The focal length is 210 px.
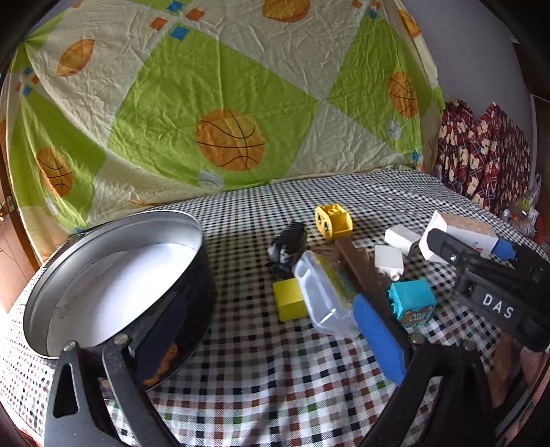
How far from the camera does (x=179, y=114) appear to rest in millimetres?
382

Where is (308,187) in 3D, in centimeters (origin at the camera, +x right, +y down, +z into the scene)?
(9.6, -11.7, 49.9)

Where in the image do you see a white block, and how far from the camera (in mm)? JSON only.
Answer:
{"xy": [388, 259], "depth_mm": 191}

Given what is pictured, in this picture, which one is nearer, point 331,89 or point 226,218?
point 226,218

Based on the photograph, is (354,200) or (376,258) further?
(354,200)

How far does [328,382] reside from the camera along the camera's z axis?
0.12 meters

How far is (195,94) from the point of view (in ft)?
1.21

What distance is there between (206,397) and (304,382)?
75mm

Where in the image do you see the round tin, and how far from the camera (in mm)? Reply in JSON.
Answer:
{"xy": [113, 275], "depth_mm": 254}

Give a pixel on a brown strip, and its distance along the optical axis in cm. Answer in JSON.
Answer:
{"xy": [358, 264], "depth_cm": 18.3}

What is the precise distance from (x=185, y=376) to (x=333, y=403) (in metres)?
0.12

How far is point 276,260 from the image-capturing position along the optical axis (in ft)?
0.71

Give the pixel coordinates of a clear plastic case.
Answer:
[323, 295]

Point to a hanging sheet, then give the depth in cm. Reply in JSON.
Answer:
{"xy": [206, 103], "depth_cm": 38.5}

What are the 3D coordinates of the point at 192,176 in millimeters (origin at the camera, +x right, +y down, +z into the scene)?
(-188, -143, 480)

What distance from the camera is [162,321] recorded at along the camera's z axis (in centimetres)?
8.3

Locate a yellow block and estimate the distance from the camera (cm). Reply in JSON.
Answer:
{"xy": [289, 303], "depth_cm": 17.3}

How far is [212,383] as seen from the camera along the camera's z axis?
0.13 metres

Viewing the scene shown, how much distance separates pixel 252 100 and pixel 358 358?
49.9cm

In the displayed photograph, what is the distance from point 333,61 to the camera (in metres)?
0.39

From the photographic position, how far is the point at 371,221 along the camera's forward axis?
0.32 metres

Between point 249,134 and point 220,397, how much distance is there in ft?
1.58

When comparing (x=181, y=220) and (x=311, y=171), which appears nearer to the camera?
(x=181, y=220)
